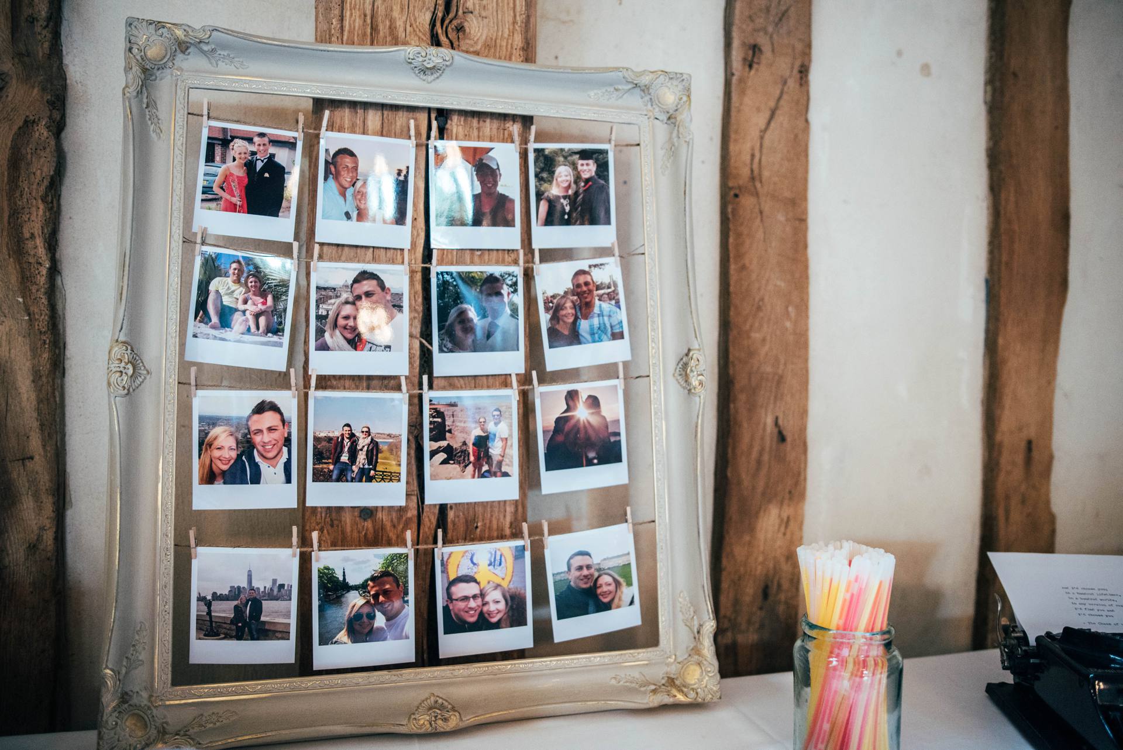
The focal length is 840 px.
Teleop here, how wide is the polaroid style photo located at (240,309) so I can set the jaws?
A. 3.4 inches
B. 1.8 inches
A. 3.4 inches

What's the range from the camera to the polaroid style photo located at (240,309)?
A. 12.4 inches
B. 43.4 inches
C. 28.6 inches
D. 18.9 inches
C. 28.6 inches

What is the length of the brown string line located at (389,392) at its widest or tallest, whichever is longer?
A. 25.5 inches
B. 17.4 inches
B. 17.4 inches

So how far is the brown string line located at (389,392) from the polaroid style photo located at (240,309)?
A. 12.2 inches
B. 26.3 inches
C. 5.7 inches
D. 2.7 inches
C. 5.7 inches

